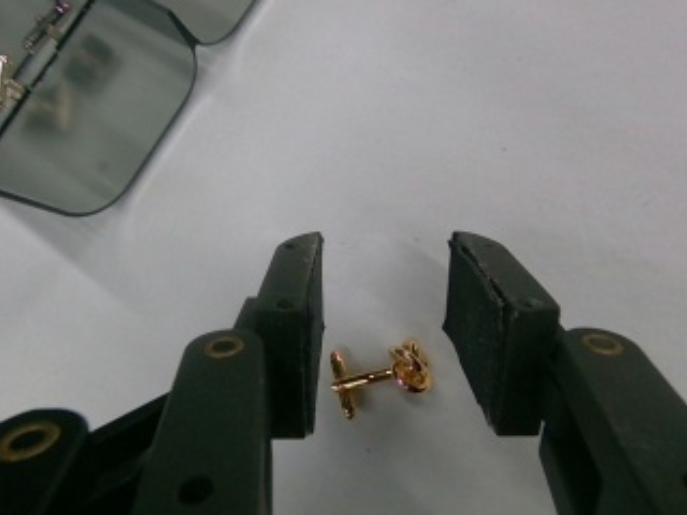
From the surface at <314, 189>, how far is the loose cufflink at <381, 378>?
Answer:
5.5 centimetres
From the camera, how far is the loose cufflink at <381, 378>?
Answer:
11.7 centimetres
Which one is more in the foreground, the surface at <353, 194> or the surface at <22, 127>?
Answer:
The surface at <353, 194>
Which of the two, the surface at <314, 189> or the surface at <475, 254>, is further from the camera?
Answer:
The surface at <314, 189>
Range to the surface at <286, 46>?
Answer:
14.3 centimetres
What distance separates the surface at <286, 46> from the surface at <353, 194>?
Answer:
5.3 centimetres
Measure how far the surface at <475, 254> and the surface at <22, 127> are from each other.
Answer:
15.3 centimetres
